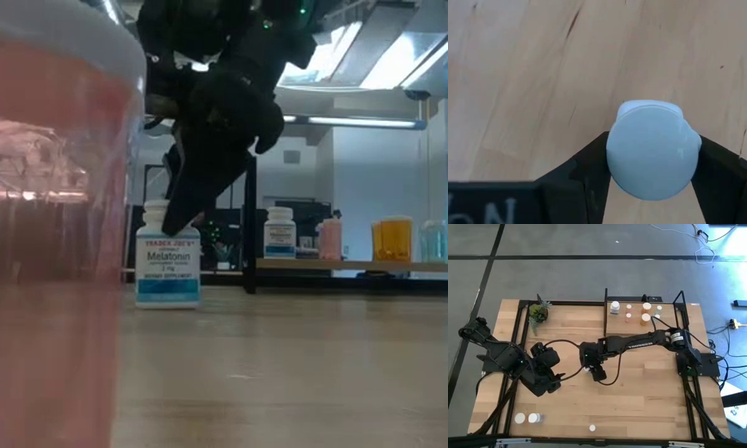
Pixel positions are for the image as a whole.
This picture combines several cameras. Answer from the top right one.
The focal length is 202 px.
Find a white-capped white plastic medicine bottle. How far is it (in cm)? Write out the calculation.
Position in the image: (654, 154)
Edges: (607, 141), (697, 159)
Size in the image = sqrt((697 - 607)^2 + (159 - 141)^2) = 92 px
Real size ≈ 3.8 cm
Distance from the camera = focal length * real size / size in the image = 202 * 3.8 / 92 = 8.3 cm
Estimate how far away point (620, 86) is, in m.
0.17
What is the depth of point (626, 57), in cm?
17.0
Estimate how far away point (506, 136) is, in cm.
16.6
